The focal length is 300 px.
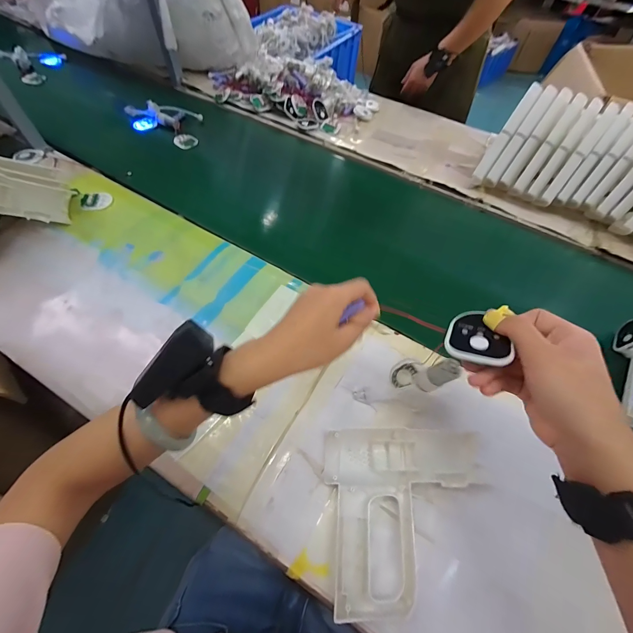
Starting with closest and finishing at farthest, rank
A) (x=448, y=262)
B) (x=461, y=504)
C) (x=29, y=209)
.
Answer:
(x=461, y=504), (x=29, y=209), (x=448, y=262)

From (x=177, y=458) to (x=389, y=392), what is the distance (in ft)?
0.972

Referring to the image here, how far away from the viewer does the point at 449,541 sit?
0.361 metres

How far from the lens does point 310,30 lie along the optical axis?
46.22 inches

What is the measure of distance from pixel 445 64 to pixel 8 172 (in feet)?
3.632

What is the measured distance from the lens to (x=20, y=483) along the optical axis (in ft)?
0.815

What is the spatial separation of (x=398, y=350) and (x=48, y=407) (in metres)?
0.573

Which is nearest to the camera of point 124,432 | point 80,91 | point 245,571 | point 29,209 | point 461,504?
point 124,432

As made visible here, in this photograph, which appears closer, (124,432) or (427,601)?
(124,432)

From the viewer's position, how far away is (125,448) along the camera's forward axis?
248 millimetres

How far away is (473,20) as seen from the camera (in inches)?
31.78

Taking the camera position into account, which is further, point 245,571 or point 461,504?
point 245,571

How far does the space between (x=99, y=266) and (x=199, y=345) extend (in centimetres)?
43.8

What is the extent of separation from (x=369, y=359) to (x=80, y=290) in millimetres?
496

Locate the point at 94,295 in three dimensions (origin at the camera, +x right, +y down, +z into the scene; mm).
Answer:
(-374, -36, 510)

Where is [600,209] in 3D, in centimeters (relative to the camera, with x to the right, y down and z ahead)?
(61.7, -23.2, 65.8)

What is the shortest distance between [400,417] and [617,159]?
28.99 inches

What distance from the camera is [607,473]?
18.8cm

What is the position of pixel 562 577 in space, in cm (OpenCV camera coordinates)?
(28.0, 29.6, 34.4)

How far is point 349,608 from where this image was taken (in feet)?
1.004

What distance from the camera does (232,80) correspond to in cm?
89.8

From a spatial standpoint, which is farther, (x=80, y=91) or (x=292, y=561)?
(x=80, y=91)

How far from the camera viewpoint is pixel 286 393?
437 millimetres
